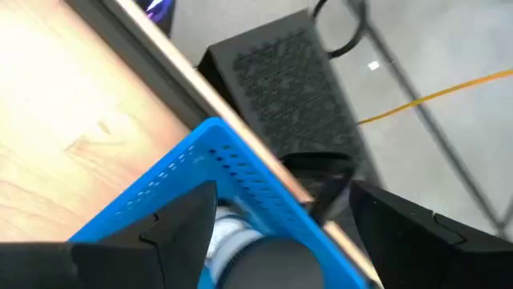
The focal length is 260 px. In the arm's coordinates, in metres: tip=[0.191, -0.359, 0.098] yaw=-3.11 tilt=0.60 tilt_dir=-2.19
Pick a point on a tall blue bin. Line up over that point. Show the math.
Tall blue bin: pixel (212, 156)
Where the gripper would land: (227, 183)
Error right in the image ≈ -0.012 m
Error up in the image ≈ 0.019 m
Image right, in the arm's axes = (cos(yaw), sin(yaw)) = (cos(-3.11), sin(-3.11)) = (-1.000, -0.032)
Image up, in the arm's axes = (-sin(yaw), cos(yaw)) = (0.032, -1.000)
Move = error right × image right + error up × image up = -0.012 × (-1.000, -0.032) + 0.019 × (0.032, -1.000) = (0.013, -0.019) m
New position = tip + move = (0.191, -0.359) + (0.013, -0.019) = (0.204, -0.378) m
Length of the move = √(0.013² + (-0.019)²) = 0.023 m
Lined up to begin with (within 0.02 m)? 0.023 ≥ 0.02, so no
